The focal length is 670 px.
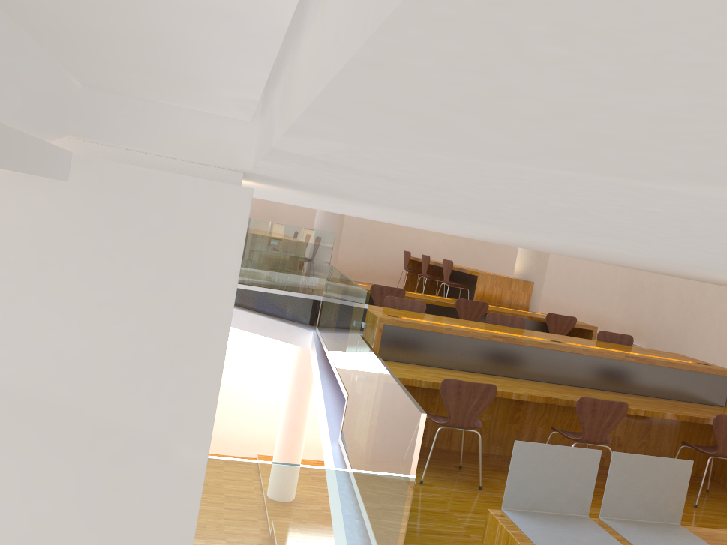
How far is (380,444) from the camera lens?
11.7ft

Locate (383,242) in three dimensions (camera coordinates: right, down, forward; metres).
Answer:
(0.35, -0.53, 11.86)

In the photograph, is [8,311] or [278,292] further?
[278,292]

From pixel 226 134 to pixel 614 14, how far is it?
1037mm

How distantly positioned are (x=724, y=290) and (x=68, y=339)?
26.6 ft

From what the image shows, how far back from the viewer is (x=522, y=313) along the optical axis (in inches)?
310

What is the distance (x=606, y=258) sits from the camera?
7.74 ft

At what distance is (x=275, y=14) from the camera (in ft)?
1.79

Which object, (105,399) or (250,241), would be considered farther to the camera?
(250,241)

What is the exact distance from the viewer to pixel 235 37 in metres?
0.64

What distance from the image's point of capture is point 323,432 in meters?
5.41

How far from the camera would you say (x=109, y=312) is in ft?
3.96

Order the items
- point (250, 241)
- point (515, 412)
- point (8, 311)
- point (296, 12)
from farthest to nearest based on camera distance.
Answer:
point (250, 241) → point (515, 412) → point (8, 311) → point (296, 12)

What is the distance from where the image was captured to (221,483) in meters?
2.68

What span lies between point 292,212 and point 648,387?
7.27 metres

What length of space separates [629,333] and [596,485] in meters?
5.02

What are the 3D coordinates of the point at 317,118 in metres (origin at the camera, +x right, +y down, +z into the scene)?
(-0.03, -0.12, 0.50)

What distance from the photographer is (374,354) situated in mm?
4159

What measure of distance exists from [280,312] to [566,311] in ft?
17.4

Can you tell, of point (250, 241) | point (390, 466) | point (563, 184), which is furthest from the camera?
point (250, 241)

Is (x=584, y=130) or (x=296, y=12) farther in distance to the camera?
(x=296, y=12)

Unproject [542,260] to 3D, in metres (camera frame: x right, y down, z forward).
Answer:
(2.42, -0.16, 9.03)

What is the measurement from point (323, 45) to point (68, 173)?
0.84 metres
